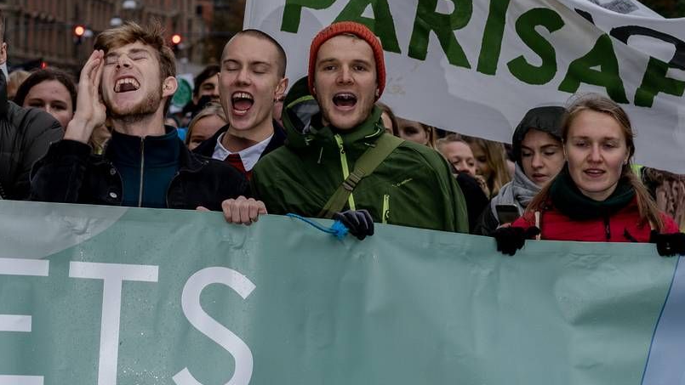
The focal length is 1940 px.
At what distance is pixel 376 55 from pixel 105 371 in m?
1.24

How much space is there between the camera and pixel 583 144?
563 centimetres

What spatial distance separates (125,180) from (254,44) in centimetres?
104

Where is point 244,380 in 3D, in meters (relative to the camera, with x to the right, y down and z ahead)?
(-0.24, 0.47, 4.85)

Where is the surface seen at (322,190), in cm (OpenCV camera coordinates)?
(-6, 0, 535)

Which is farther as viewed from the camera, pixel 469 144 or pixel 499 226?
pixel 469 144

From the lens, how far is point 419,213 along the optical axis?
5322 mm

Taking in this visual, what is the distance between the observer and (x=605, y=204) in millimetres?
5580

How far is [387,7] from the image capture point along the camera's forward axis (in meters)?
6.44

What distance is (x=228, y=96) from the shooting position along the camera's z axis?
6162 millimetres

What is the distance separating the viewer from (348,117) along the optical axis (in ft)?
17.5

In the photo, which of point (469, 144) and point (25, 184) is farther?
point (469, 144)

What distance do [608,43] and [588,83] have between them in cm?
14

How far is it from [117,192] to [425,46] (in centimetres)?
157

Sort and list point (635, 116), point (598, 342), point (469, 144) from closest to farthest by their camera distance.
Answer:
point (598, 342)
point (635, 116)
point (469, 144)

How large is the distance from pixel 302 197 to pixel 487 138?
3.78 feet

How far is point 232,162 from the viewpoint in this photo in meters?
6.21

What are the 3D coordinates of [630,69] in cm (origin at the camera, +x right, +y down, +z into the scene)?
(91, -39, 623)

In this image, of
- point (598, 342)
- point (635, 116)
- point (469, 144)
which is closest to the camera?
point (598, 342)

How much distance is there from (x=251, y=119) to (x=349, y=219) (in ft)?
4.32

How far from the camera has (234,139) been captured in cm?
631

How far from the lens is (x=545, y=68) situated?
20.6ft
